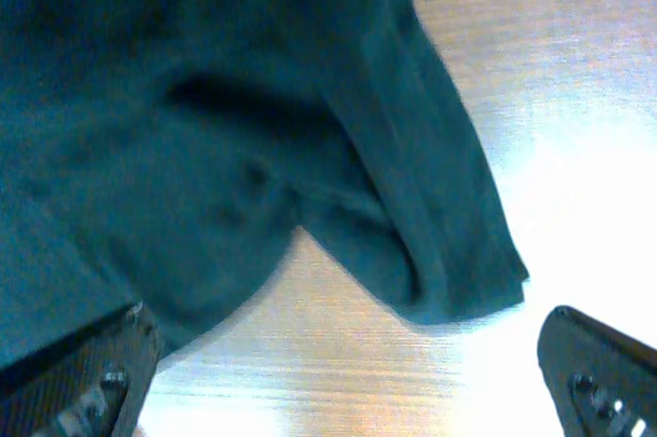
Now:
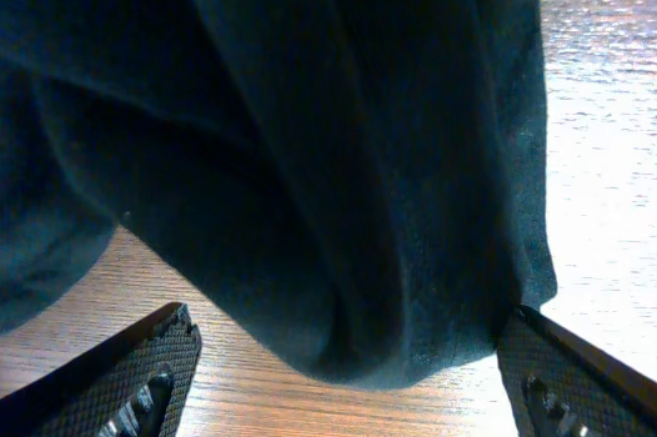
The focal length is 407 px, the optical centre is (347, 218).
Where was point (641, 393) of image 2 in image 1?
on the gripper
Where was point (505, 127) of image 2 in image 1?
[482, 205]
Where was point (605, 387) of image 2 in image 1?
on the gripper
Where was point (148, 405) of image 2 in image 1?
on the gripper
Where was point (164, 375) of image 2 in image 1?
on the gripper
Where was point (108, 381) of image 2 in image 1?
on the gripper
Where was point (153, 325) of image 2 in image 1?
on the gripper
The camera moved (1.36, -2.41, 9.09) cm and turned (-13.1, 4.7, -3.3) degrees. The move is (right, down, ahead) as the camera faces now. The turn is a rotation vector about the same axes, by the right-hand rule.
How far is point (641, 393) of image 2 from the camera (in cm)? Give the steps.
In image 1: it moves with the camera, so can't triangulate
Depth by eye ~ 5.6 cm
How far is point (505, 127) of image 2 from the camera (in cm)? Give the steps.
In image 1: (482, 205)
Lens distortion: small
With the camera's turn undone = (482, 205) rotated by (13.1, -4.7, 3.3) degrees = (453, 118)
Shift in x = 453 - 505 = -52 px
Pixels from centre = 453 - 347 = 106 px
Depth = (focal length * move right - pixels from centre * move ahead) / shift = (407 * 1.36 - 106 * 9.09) / (-52) = (553.52 - 963.54) / (-52) = -410.02 / (-52) = 7.9 cm
